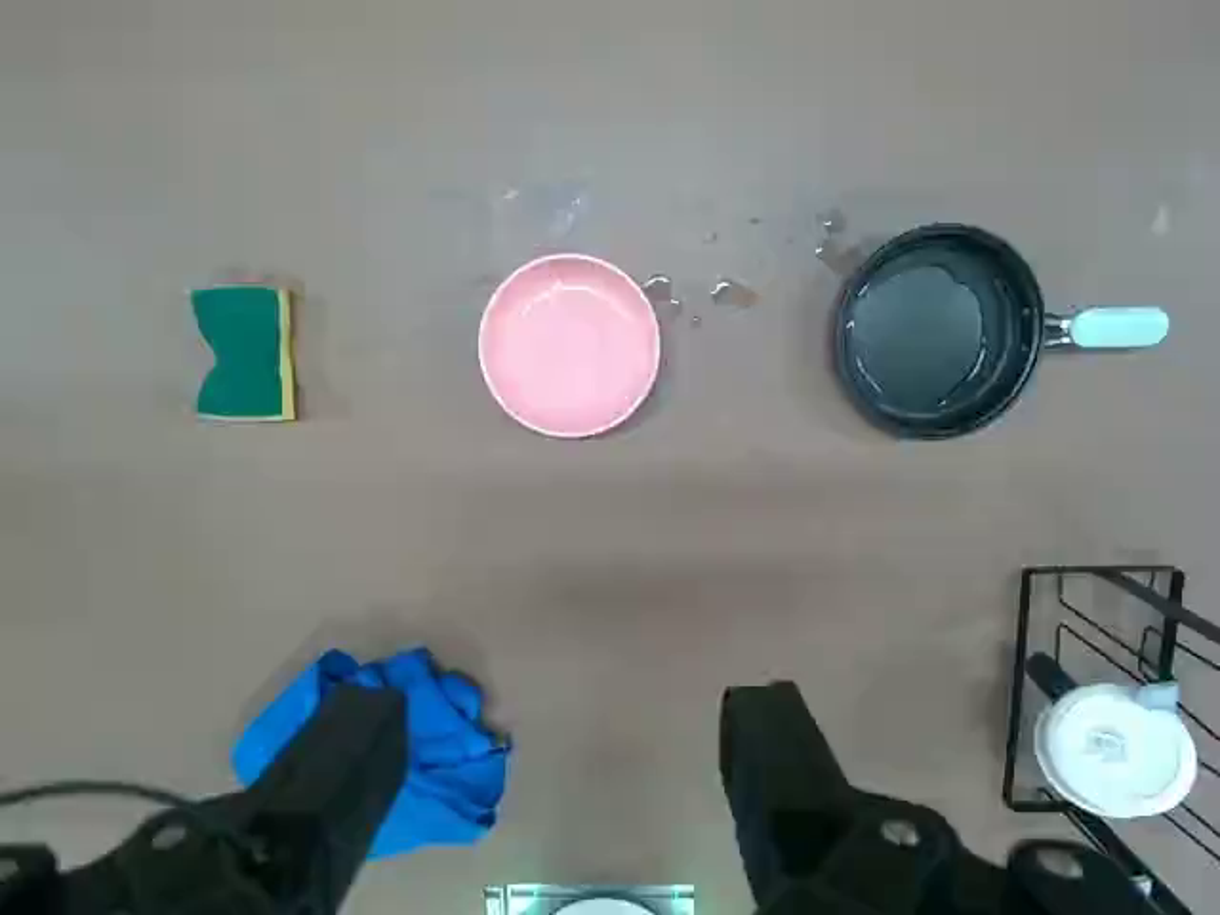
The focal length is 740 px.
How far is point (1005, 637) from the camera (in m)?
0.641
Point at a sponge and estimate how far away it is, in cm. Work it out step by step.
Pixel: (244, 353)
Edges: (240, 284), (247, 419)
Apparent size = √((247 - 240)² + (419 - 284)²) = 135 px
Actual size ≈ 10.6 cm
Distance from the camera = focal length × actual size / apparent size = 740 × 10.6 / 135 = 58.1 cm
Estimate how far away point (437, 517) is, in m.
0.630
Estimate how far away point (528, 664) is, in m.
0.652
